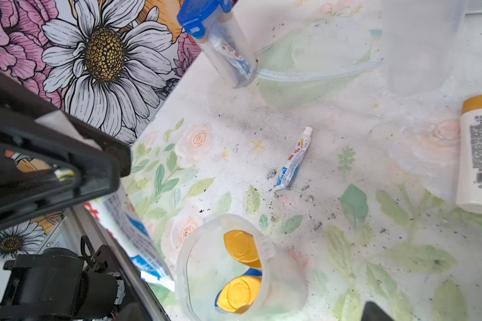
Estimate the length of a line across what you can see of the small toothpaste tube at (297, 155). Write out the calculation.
Physical size ≈ 9.8 cm
Edges: (279, 189), (312, 129)
Size in the image = √((312 − 279)² + (189 − 129)²) = 68 px
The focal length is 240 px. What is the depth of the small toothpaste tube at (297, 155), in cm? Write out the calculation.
Depth = focal length × physical size / size in the image = 240 × 9.8 / 68 = 34.6 cm
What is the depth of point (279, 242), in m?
0.32
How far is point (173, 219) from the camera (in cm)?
41.4
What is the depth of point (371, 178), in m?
0.29
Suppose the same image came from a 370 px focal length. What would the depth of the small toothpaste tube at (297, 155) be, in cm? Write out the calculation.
Depth = focal length × physical size / size in the image = 370 × 9.8 / 68 = 53.3 cm
